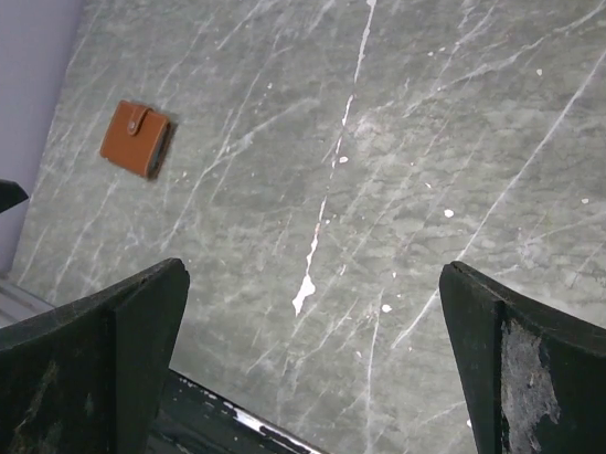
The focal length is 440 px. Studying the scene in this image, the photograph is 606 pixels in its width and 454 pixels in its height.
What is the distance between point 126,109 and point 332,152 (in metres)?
0.30

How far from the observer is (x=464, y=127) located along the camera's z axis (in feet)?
1.15

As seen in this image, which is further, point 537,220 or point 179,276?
point 537,220

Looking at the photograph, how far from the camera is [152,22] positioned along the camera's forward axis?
23.11 inches

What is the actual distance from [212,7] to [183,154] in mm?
186

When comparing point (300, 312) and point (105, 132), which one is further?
point (105, 132)

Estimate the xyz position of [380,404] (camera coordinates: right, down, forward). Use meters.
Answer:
(0.064, 0.146, 0.356)

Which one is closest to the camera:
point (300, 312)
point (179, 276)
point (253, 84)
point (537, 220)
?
point (179, 276)

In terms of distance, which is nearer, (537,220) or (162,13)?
(537,220)

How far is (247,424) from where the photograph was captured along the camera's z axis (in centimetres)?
42.0

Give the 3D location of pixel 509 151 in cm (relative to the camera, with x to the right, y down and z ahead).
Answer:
(16.2, -5.9, 33.0)

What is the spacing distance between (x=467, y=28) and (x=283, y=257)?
0.873 feet

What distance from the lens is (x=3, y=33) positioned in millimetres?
627

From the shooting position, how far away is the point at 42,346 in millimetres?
83

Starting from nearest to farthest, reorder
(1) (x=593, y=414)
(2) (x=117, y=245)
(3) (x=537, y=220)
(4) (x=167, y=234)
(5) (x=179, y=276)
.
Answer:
(1) (x=593, y=414) → (5) (x=179, y=276) → (3) (x=537, y=220) → (4) (x=167, y=234) → (2) (x=117, y=245)

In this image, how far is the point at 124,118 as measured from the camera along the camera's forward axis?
560 millimetres

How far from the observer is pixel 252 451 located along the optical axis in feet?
1.36

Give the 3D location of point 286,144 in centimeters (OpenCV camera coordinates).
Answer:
(-1.6, -8.4, 44.3)

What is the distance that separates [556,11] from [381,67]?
0.15 meters

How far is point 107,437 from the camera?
10.1 centimetres

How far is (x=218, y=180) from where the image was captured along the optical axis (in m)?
0.48

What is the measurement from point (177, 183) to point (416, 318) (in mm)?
318

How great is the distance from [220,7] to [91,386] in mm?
527
